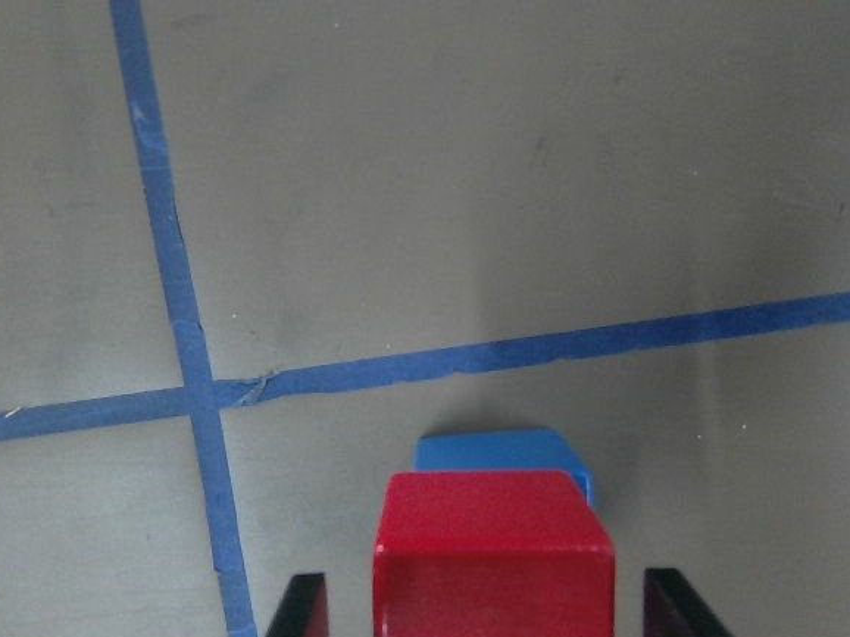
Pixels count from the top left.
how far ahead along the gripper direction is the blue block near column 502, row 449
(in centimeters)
Roughly 5.6 cm ahead of the tips.
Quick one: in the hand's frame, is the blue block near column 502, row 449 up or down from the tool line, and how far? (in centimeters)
It's 2.2 cm up in the gripper's frame.
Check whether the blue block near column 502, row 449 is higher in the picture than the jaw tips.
Yes.
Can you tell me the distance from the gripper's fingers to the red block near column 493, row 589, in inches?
Approximately 0.9 in.
